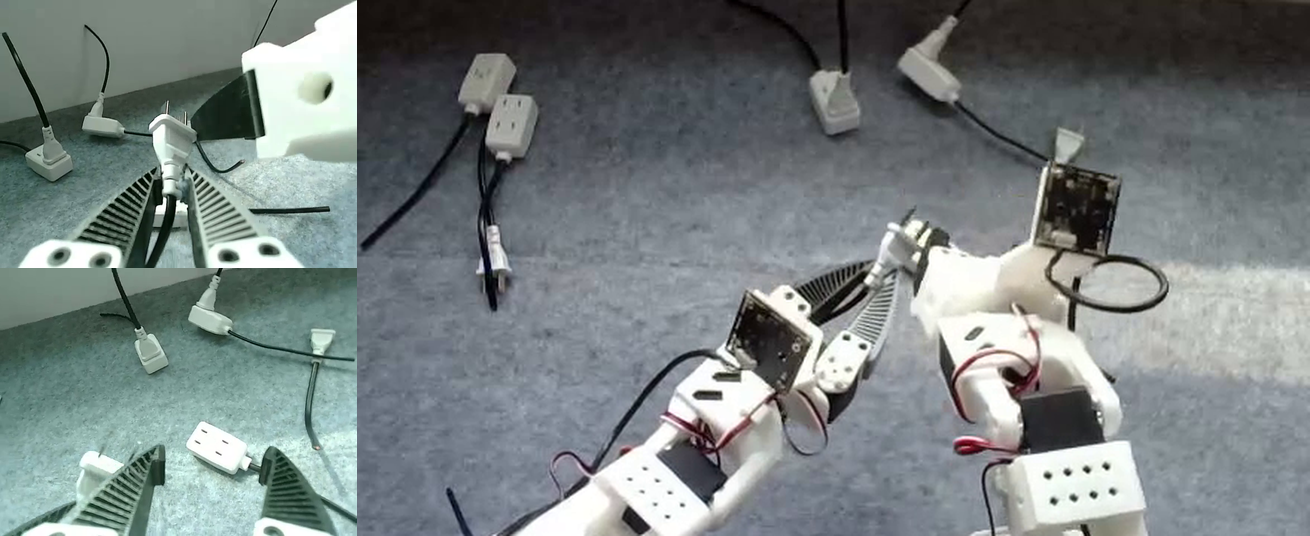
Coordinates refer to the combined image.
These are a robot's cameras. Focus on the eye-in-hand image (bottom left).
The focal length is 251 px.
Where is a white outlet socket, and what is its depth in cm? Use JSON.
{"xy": [216, 447], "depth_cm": 21.7}
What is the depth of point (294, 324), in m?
0.287
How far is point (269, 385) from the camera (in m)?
0.255
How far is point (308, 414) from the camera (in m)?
0.225
